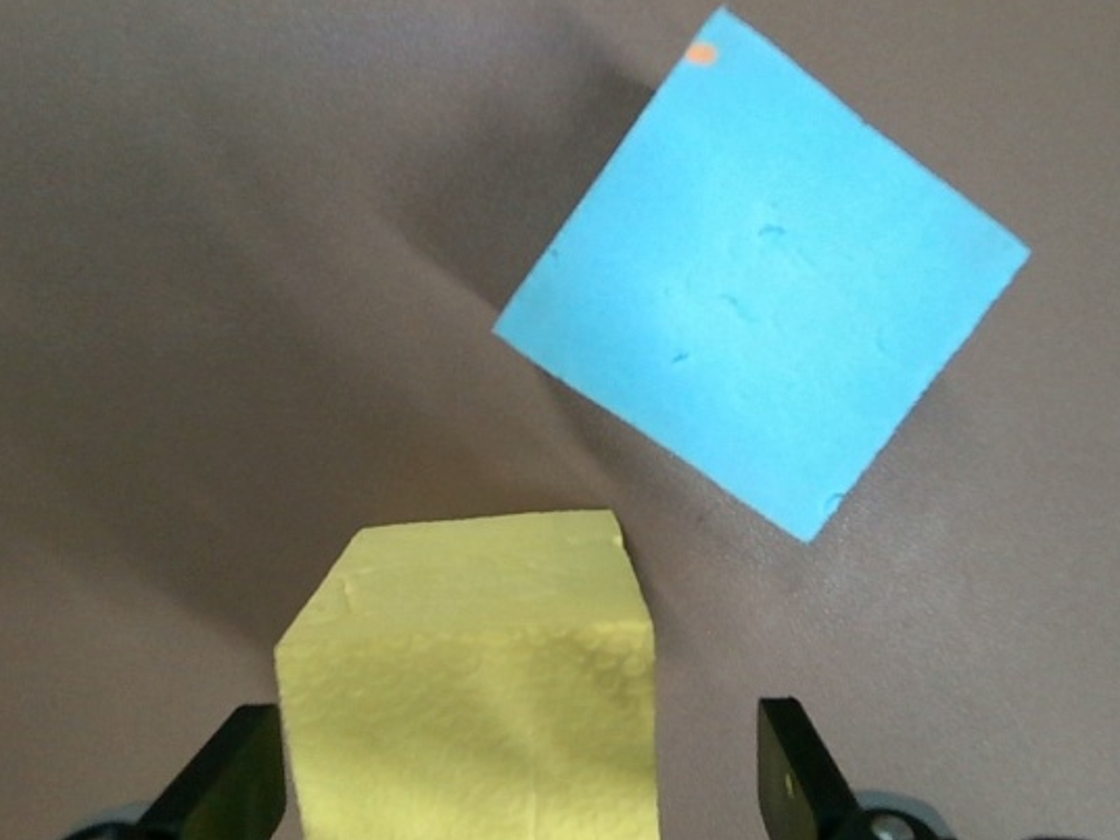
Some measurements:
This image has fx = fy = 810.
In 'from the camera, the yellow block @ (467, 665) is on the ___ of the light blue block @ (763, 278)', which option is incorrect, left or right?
Right.
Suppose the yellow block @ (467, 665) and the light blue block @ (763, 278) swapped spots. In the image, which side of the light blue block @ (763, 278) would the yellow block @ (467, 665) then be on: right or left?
Right.
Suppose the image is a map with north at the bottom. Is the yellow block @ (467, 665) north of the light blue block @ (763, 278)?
Yes.
